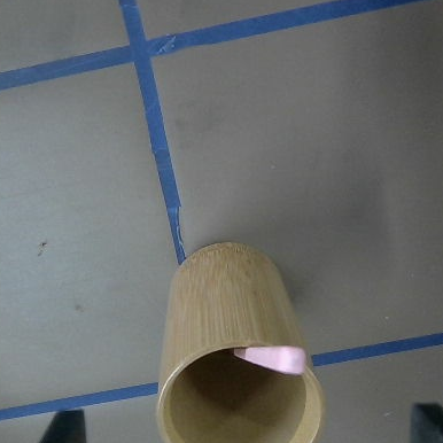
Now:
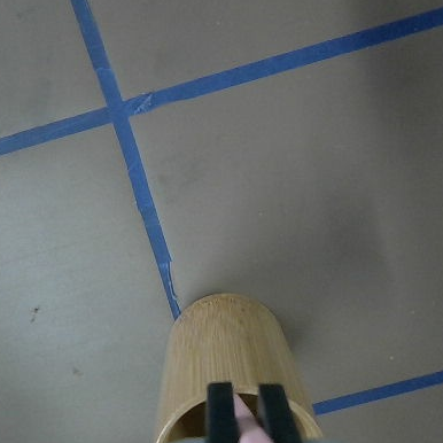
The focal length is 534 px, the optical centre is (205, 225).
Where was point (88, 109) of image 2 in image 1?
[111, 46]
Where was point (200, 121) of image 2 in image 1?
[221, 67]
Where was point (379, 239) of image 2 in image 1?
[386, 201]
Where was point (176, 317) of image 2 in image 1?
[180, 261]
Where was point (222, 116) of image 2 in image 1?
[243, 64]
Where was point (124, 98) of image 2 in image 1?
[148, 37]
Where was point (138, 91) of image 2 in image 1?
[162, 31]
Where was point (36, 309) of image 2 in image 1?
[43, 243]
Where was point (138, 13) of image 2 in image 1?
out of view
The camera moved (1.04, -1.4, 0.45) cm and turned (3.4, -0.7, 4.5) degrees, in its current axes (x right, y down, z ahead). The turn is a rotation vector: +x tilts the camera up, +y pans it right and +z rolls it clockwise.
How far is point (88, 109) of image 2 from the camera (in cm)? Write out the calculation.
Same point in image 1: (111, 46)
Lens distortion: small
Corrected for the turn = (111, 46) rotated by (-3.4, 0.7, -4.5) degrees = (107, 88)
Parallax in y = 88 - 109 = -21 px
Pixels from centre = 88 - 225 = -137 px
Depth = (focal length * move down - pixels from centre * move ahead) / parallax = (534 * (-1.4) - (-137) * 0.45) / (-21) = (-747.6 - (-61.65)) / (-21) = -685.95 / (-21) = 32.7 cm
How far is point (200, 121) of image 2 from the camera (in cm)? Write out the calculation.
Same point in image 1: (221, 67)
Lens distortion: small
Corrected for the turn = (221, 67) rotated by (-3.4, 0.7, -4.5) degrees = (216, 100)
Parallax in y = 100 - 121 = -21 px
Pixels from centre = 100 - 225 = -125 px
Depth = (focal length * move down - pixels from centre * move ahead) / parallax = (534 * (-1.4) - (-125) * 0.45) / (-21) = (-747.6 - (-56.25)) / (-21) = -691.35 / (-21) = 32.9 cm
